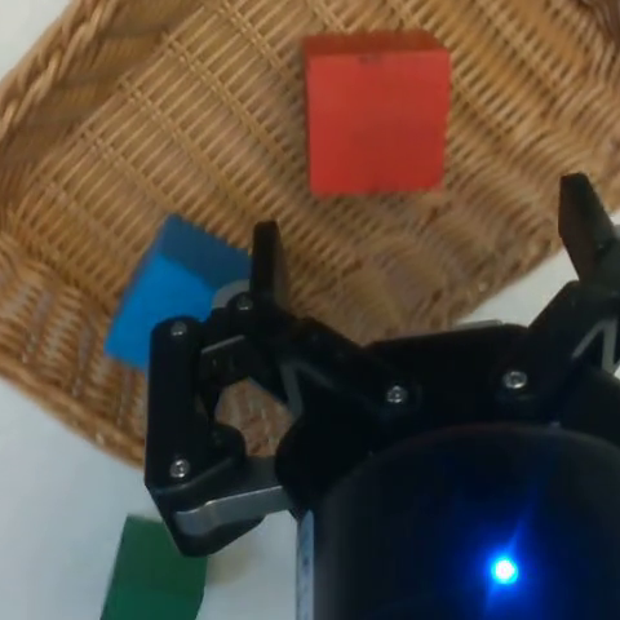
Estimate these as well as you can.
If I'm looking through this camera, how far away is the woven wicker basket at x=31, y=247 (cm)?
=> 35.2
Tell me how far into the scene the red block at x=376, y=113 sits, measured from the camera. I need it in cm.
=> 27.0
The green block at x=151, y=572 or the blue block at x=162, y=308, farther from camera?
=> green block
gripper aperture needed for the red block at x=376, y=113 (cm)?
=> 5.0
